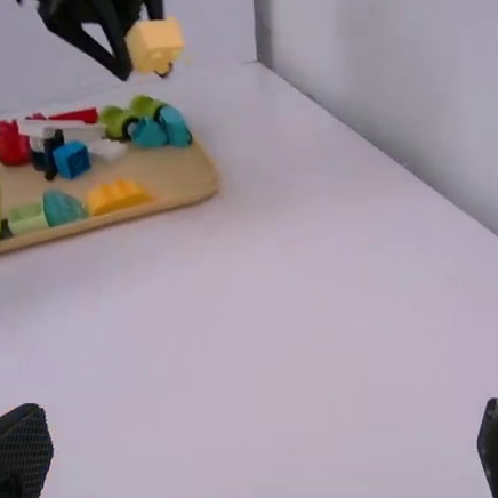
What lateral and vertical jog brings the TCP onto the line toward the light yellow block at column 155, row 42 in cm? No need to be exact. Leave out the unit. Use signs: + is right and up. (-7, 7)
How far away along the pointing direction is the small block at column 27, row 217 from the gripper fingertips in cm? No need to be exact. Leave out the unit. 32
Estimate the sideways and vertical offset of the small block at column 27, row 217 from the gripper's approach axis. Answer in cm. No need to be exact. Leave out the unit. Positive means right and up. (-22, -7)
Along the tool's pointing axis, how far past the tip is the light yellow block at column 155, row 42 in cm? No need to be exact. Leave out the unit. 26
